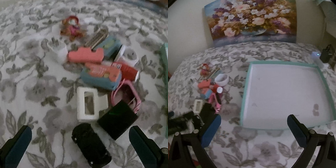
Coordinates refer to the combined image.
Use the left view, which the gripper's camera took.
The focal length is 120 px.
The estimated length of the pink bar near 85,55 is 7.1 cm.
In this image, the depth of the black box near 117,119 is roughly 16.4 cm.
